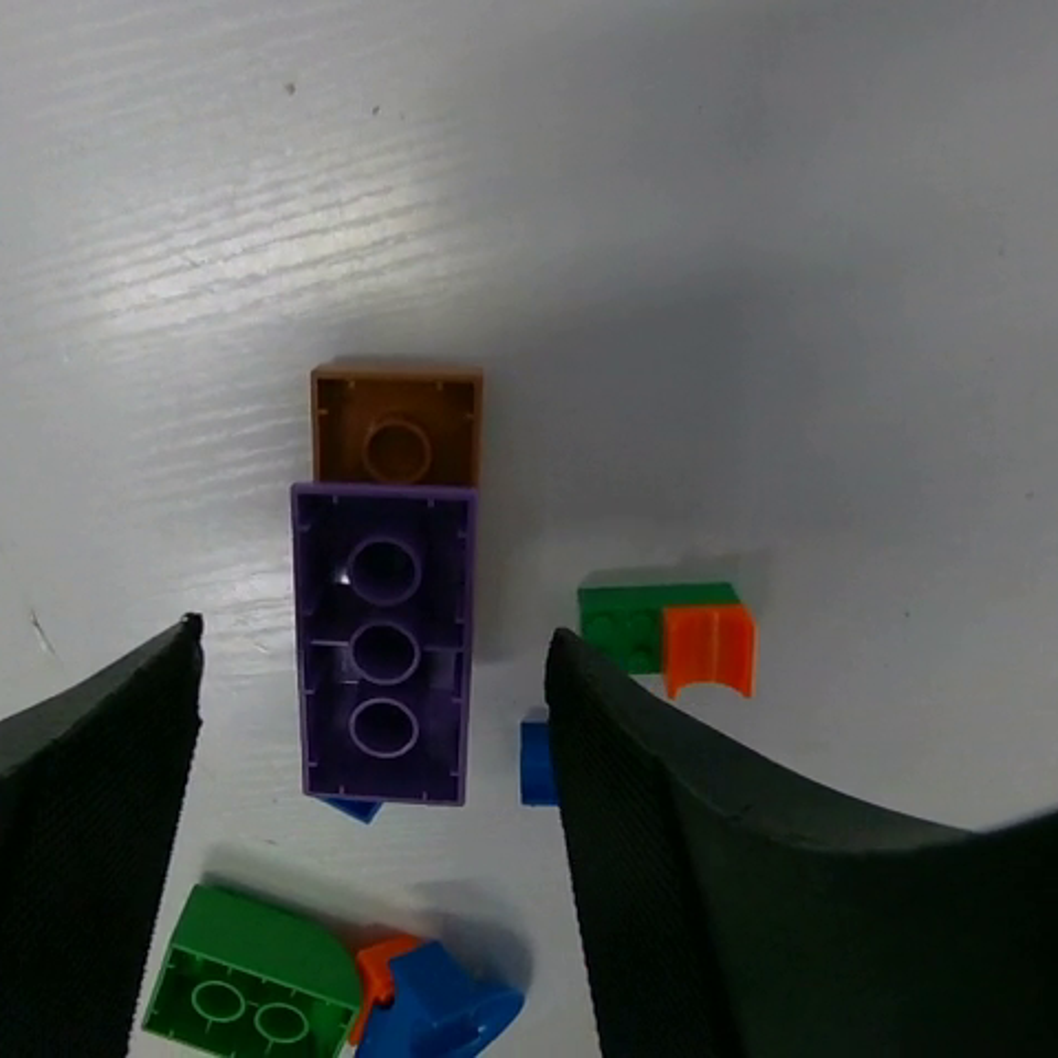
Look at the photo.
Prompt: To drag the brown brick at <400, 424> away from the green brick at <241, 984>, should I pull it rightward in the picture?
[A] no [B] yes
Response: B

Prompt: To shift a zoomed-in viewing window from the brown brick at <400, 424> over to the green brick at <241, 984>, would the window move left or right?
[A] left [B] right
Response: A

